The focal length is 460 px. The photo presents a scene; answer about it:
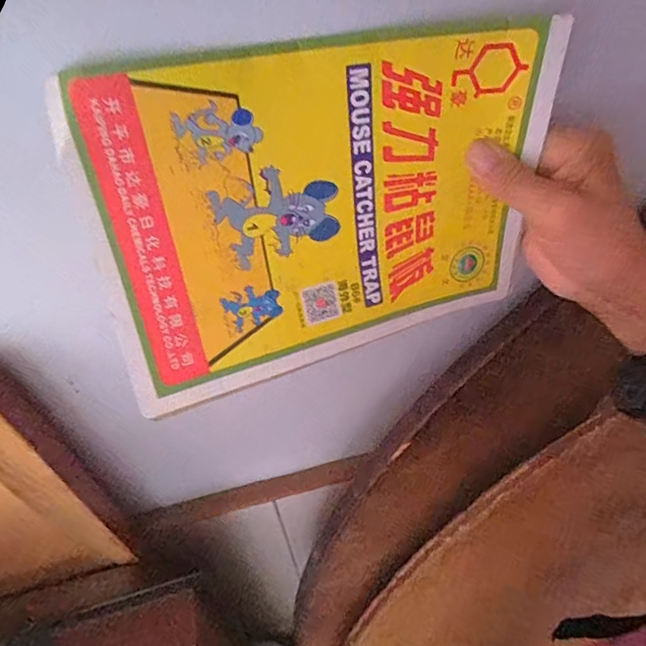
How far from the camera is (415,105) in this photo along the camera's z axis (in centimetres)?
24.6

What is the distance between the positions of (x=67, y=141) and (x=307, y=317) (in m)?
0.153

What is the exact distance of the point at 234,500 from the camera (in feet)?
1.796

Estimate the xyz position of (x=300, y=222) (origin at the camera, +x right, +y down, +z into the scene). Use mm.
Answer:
(-13, -57, 262)

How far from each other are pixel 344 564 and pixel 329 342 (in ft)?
1.213

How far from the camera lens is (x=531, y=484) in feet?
1.361

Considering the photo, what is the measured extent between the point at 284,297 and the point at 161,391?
87mm

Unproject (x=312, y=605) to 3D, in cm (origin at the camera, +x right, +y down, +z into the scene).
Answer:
(-1.3, 32.8, 55.0)

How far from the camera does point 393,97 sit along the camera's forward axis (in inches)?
9.47

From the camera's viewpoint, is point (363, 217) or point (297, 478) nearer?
point (363, 217)

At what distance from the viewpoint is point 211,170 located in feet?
0.769

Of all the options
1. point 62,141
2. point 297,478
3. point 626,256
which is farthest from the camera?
point 297,478

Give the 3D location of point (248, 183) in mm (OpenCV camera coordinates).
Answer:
(-40, -74, 243)

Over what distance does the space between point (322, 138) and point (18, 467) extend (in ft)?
1.015

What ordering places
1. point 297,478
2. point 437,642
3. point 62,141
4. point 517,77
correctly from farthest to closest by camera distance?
point 437,642
point 297,478
point 517,77
point 62,141

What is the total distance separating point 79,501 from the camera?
0.386 meters

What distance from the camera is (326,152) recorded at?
0.248 metres

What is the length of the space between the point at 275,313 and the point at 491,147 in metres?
0.156

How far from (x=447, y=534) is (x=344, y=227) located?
328mm

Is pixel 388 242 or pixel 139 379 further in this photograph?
pixel 388 242

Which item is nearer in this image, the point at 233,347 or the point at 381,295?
the point at 233,347

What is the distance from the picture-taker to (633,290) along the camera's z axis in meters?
0.271

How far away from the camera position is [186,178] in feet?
0.764
